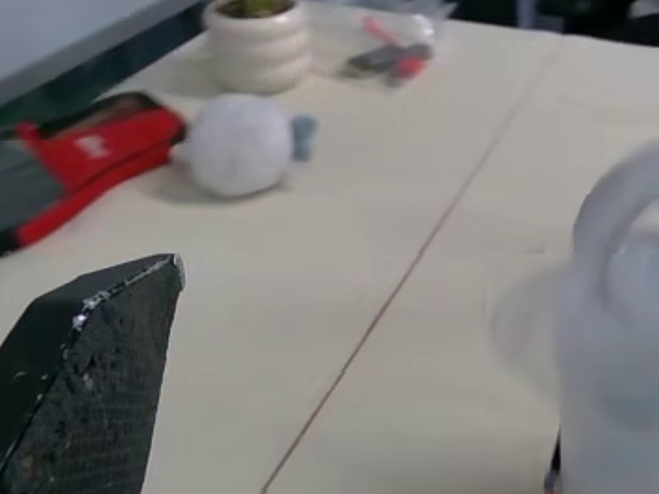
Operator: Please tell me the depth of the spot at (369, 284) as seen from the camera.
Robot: About 0.469 m.
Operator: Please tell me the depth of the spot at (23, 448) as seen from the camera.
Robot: About 0.062 m.
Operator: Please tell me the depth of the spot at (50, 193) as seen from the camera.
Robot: About 0.552 m.
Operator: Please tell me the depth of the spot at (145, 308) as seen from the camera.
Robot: About 0.089 m.
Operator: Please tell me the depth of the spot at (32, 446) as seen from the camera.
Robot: About 0.063 m.
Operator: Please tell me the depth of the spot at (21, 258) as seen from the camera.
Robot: About 0.515 m.
